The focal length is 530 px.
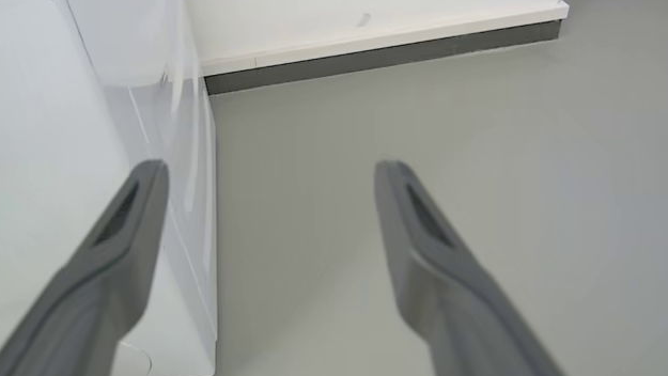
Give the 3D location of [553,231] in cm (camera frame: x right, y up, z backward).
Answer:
(28.4, -5.4, -74.1)

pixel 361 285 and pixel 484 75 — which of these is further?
pixel 484 75

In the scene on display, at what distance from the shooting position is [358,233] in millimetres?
755

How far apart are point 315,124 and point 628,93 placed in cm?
52.6

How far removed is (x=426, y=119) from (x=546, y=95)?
0.21m

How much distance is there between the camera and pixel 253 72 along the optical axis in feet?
3.29

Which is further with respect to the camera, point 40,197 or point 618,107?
point 618,107

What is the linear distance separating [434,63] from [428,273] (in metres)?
1.00

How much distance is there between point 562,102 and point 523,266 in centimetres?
36.5

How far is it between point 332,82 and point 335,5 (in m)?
0.15

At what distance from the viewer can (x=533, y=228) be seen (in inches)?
29.45

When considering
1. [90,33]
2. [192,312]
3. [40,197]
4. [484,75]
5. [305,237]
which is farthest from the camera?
[484,75]

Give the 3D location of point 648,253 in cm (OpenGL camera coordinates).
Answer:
(38.4, -7.9, -71.0)

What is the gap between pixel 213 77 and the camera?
3.280 ft

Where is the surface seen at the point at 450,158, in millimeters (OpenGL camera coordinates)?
(178, 48, -852)

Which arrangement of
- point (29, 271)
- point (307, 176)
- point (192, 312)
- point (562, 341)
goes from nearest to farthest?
point (29, 271)
point (192, 312)
point (562, 341)
point (307, 176)

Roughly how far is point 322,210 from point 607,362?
38.5 centimetres

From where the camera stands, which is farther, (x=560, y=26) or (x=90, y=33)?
(x=560, y=26)

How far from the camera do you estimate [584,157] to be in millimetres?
836

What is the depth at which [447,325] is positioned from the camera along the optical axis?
85 millimetres

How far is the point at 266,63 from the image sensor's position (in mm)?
981

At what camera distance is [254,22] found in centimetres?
93.3

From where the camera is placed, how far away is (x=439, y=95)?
97.0cm
